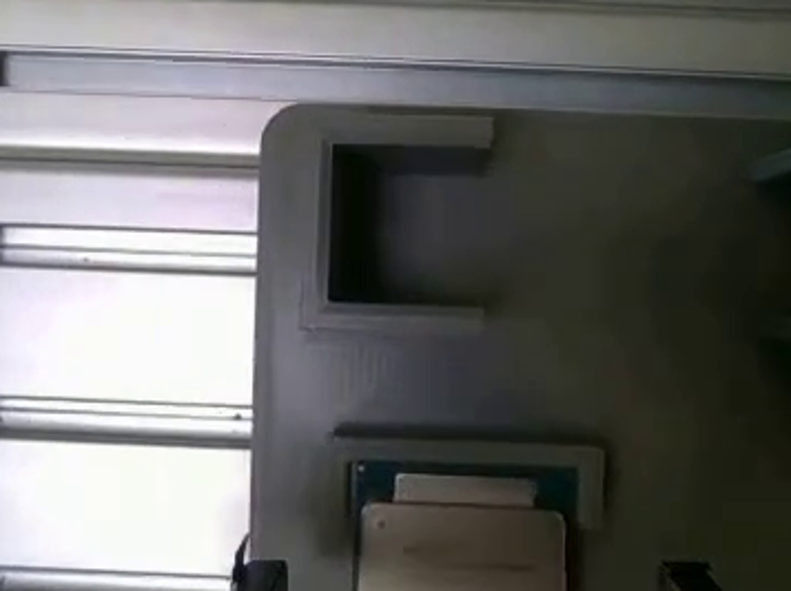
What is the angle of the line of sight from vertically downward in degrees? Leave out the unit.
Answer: 1
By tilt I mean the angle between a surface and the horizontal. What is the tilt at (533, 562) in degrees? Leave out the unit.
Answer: 1
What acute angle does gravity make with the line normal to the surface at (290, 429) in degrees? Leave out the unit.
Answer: 3
